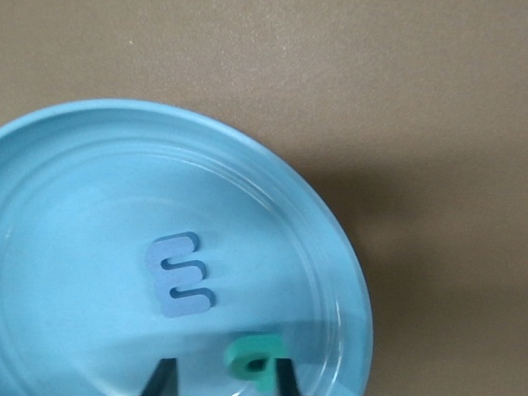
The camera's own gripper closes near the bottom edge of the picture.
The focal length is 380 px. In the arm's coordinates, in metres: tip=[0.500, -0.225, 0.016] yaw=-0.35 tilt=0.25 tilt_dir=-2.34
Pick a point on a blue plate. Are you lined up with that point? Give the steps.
Blue plate: pixel (56, 315)
Spot straight below the gripper: (227, 369)
Error right in the image ≈ -0.083 m
Error up in the image ≈ 0.020 m
Image right, in the arm's axes = (cos(yaw), sin(yaw)) = (cos(-0.35), sin(-0.35)) = (0.939, -0.343)
Image up, in the arm's axes = (-sin(yaw), cos(yaw)) = (0.343, 0.939)
Move = error right × image right + error up × image up = -0.083 × (0.939, -0.343) + 0.020 × (0.343, 0.939) = (-0.071, 0.047) m
Target = tip + move = (0.500, -0.225) + (-0.071, 0.047) = (0.429, -0.178) m
Distance to move = √((-0.071)² + 0.047²) = 0.085 m
Lined up (within 0.02 m)? 0.085 ≥ 0.02, so no
